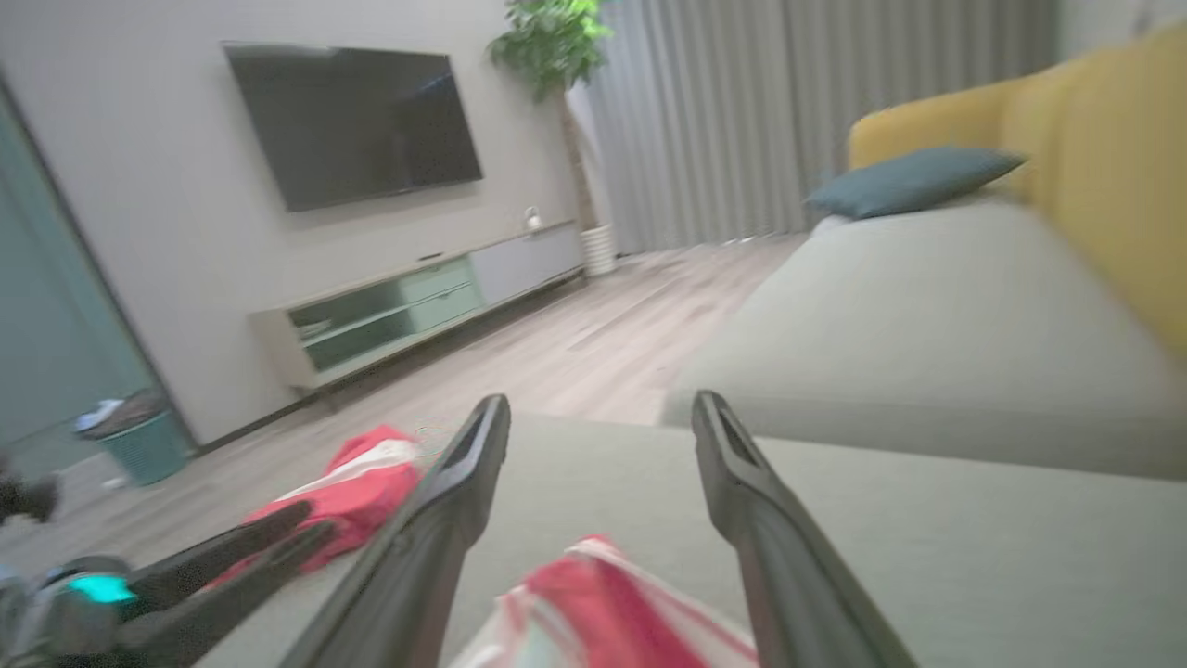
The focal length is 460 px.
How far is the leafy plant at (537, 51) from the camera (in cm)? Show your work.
Real size ≈ 74.5 cm
Endpoints: (490, 51), (601, 51)
Size in pixels = 601 - 490 = 111 px
Depth = focal length × real size / size in pixels = 460 × 74.5 / 111 = 308.7 cm
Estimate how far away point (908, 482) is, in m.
0.319
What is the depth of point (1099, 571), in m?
0.220
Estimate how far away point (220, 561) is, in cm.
25.1
